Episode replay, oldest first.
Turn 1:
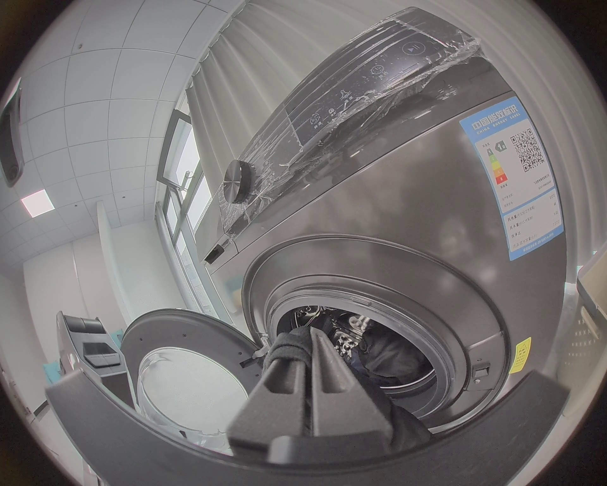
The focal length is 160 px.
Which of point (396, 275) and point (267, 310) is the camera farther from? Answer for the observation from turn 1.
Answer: point (267, 310)
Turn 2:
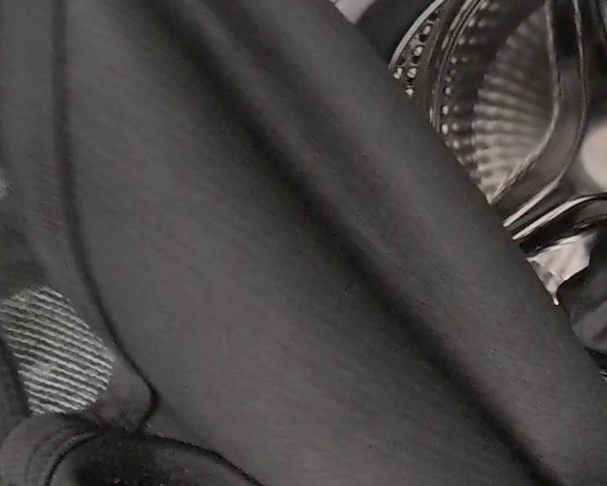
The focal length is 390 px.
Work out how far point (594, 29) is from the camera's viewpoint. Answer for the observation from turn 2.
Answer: roughly 30.4 cm
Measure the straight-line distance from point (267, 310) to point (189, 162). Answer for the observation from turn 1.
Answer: roughly 243.4 cm
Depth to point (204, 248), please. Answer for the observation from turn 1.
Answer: roughly 35.2 cm
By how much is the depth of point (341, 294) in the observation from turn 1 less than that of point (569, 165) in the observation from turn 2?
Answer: 17.9 cm
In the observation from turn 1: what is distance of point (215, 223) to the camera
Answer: roughly 29.2 cm
